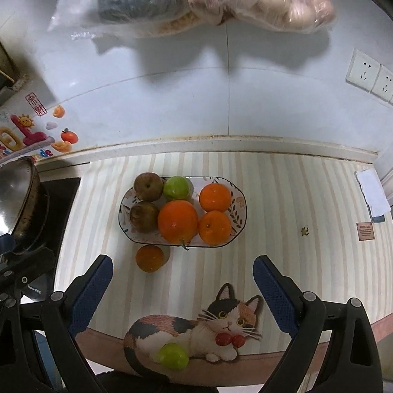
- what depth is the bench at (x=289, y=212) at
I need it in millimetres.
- About 391 millimetres.
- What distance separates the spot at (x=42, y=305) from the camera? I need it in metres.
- About 0.050 metres.
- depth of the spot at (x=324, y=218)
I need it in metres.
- About 0.372 metres.
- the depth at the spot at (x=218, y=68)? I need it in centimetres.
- About 29.2 centimetres.
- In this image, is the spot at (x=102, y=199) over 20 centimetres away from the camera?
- Yes.
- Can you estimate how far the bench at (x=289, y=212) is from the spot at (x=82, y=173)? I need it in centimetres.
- About 59.5 centimetres.
